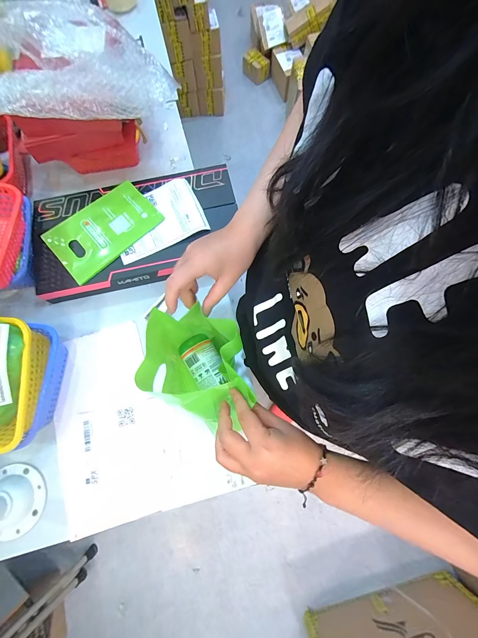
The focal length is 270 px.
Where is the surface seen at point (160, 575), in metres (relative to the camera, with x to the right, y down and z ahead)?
(-0.330, 1.081, 1.146)

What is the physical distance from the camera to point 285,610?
1065 mm

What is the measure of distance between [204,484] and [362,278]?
48.6 centimetres

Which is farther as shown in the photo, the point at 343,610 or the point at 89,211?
the point at 343,610

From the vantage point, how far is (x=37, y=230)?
616mm

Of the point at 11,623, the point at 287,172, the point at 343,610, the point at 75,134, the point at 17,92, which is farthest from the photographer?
the point at 343,610

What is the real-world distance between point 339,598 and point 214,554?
0.519 m

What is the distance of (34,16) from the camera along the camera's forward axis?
496 millimetres

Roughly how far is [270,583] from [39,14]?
1797mm

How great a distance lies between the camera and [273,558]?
1115mm

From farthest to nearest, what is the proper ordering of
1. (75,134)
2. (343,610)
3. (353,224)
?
(343,610)
(75,134)
(353,224)

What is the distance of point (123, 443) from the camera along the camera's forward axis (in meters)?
0.545

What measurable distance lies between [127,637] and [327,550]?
90.3 cm

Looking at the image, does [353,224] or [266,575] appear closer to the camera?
[353,224]

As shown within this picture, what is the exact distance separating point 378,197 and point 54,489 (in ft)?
2.319

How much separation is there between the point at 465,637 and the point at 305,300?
1.271 meters

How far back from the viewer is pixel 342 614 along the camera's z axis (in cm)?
100.9

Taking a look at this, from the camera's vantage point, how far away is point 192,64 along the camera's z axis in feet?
4.774

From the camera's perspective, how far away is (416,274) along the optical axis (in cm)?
16.5

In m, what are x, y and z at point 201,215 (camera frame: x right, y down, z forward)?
(-0.084, -0.231, 0.608)

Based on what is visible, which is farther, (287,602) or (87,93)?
(287,602)

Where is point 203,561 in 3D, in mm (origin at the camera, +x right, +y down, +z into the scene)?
(-149, 1010, 1132)

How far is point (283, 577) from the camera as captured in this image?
3.585 ft
